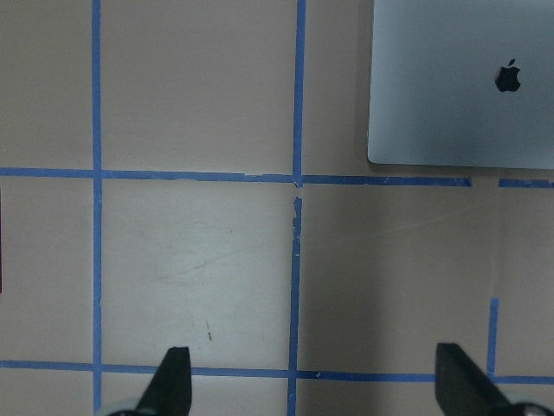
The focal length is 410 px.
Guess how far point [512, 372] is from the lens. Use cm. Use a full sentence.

Point [512, 372] is at a depth of 49.8 centimeters.

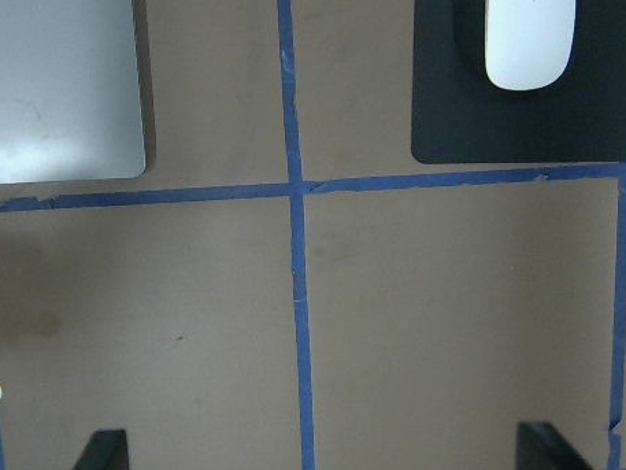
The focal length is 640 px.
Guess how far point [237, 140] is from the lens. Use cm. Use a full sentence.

Point [237, 140] is at a depth of 45.3 centimeters.

